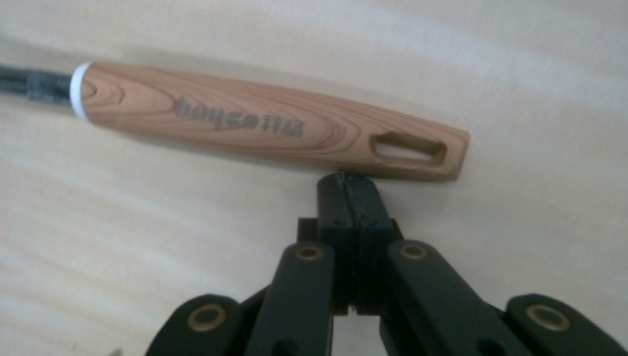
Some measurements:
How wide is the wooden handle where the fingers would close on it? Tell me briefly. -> 1.0 inches or so.
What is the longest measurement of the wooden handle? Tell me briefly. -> Around 5.4 inches, longest side.
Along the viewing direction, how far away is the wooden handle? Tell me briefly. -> Maybe 4.3 inches.
